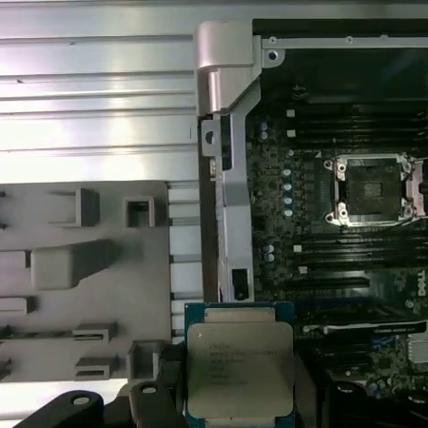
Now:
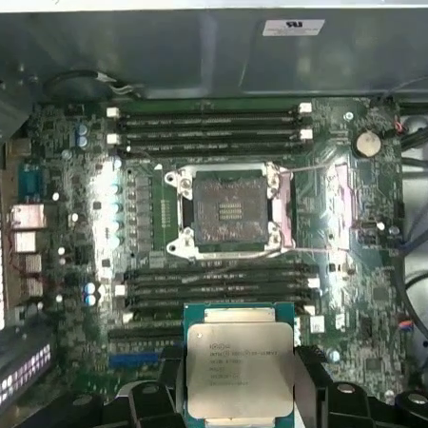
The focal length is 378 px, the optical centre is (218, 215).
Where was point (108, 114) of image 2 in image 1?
[288, 115]
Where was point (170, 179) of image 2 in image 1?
[328, 165]
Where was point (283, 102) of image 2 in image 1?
[411, 106]
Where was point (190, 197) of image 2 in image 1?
[343, 179]
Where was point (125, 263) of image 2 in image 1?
[292, 230]
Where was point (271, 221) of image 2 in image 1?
[404, 197]
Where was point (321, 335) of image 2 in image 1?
out of view
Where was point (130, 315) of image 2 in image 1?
[305, 268]
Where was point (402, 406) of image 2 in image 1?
on the gripper
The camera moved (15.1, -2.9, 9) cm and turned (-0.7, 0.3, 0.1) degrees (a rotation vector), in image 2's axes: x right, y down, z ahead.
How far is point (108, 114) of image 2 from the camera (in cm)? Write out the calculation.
In image 1: (288, 115)
Lens distortion: small
Without the rotation = (288, 115) rotated by (0.7, -0.3, -0.1) degrees = (286, 110)
Disparity in x = 286 − 108 = 178 px
Pixels from centre = 286 − 218 = 68 px
Depth = (focal length × move right − pixels from centre × move ahead) ÷ disparity = (378 × 15.1 − 68 × 9) ÷ 178 = (5707.8 − 612) ÷ 178 = 5095.8 ÷ 178 = 28.6 cm
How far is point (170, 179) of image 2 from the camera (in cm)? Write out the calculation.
In image 1: (328, 165)
Lens distortion: small
Without the rotation = (328, 165) rotated by (0.7, -0.3, -0.1) degrees = (326, 160)
Disparity in x = 326 − 170 = 156 px
Pixels from centre = 326 − 218 = 108 px
Depth = (focal length × move right − pixels from centre × move ahead) ÷ disparity = (378 × 15.1 − 108 × 9) ÷ 156 = (5707.8 − 972) ÷ 156 = 4735.8 ÷ 156 = 30.4 cm
